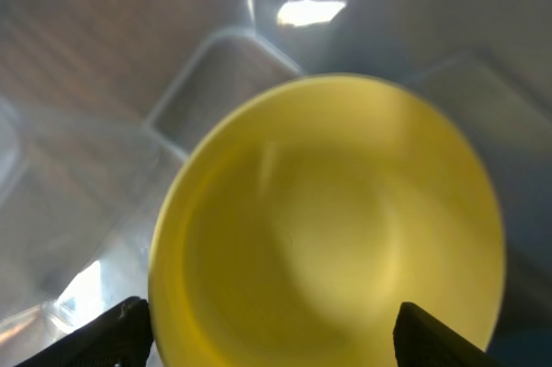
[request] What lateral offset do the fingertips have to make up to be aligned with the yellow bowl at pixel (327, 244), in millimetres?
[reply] right 24mm
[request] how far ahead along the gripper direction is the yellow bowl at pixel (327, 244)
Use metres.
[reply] 0.055m
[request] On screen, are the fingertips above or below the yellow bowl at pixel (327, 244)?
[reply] below
